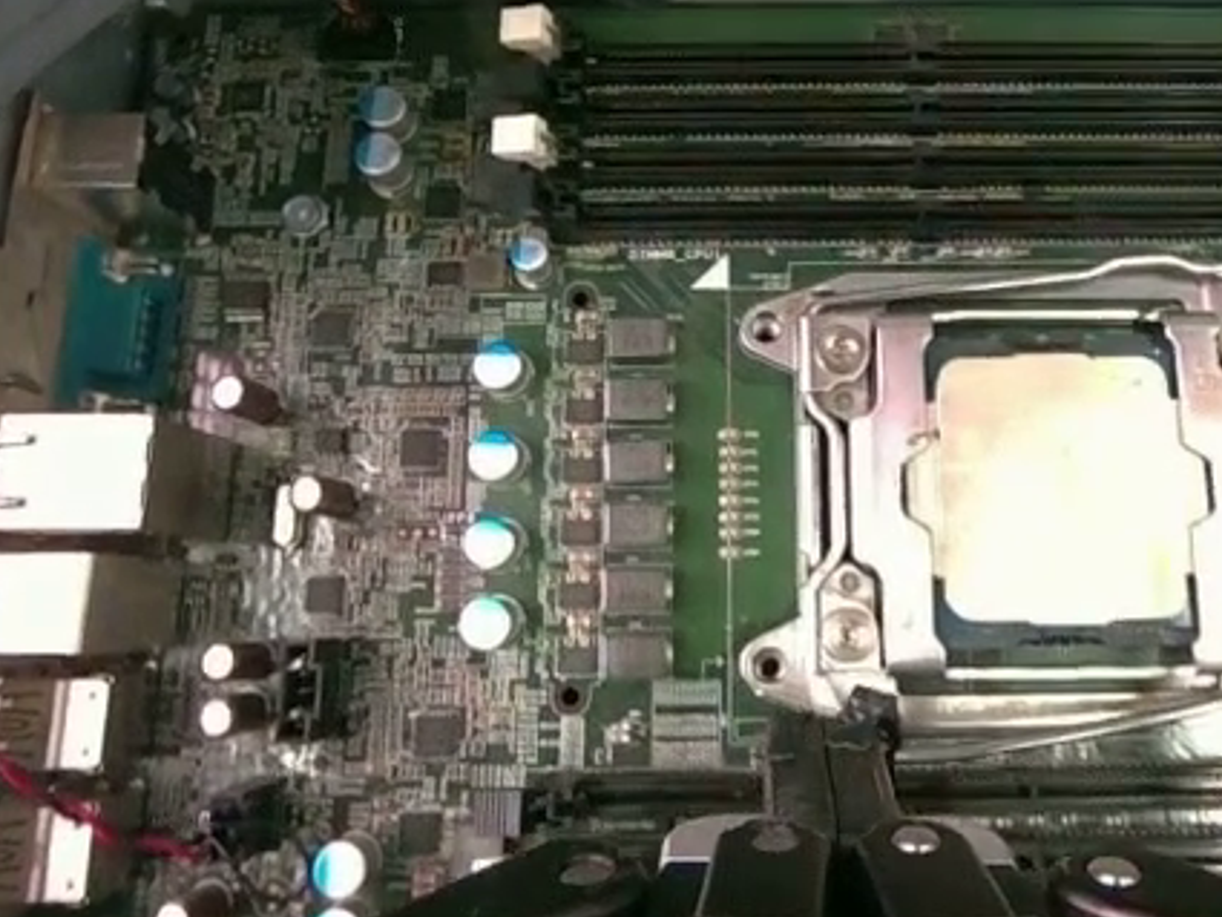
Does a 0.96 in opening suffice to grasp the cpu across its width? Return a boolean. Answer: false
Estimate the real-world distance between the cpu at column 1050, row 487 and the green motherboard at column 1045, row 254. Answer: ~1.7 in
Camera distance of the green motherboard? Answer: It's roughly 8.0 in from the lens.
